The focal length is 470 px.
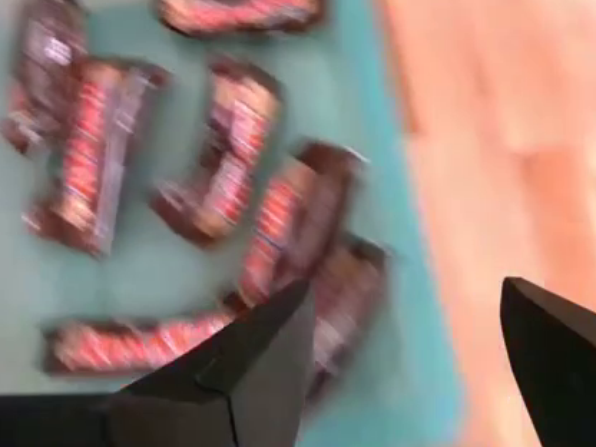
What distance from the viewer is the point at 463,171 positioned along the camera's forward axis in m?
0.242

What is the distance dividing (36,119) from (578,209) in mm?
283

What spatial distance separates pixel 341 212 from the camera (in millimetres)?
219

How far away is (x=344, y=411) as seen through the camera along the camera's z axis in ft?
0.752

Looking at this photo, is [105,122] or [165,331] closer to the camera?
[165,331]

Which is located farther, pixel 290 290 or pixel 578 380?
pixel 290 290

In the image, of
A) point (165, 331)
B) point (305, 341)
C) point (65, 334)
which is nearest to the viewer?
point (305, 341)

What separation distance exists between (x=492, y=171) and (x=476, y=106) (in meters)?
0.038

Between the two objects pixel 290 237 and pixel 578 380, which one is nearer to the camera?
pixel 578 380

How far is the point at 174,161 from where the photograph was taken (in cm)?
25.7

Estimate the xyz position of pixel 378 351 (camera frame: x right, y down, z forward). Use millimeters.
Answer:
(41, 65, 232)

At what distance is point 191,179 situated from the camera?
22.9cm

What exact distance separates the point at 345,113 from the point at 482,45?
0.089 metres

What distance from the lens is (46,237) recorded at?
0.836ft

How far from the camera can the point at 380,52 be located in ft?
0.842

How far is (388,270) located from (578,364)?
17.0 centimetres

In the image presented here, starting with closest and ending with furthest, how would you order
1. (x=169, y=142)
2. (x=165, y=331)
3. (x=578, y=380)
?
(x=578, y=380) → (x=165, y=331) → (x=169, y=142)

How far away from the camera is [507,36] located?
0.251 m

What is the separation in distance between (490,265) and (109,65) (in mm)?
219

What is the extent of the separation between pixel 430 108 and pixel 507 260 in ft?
0.305

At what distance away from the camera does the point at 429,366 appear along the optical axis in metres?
0.228

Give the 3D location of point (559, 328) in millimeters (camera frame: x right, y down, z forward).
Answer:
(44, 18, 73)

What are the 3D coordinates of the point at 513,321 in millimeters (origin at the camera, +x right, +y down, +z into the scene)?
(45, 21, 92)
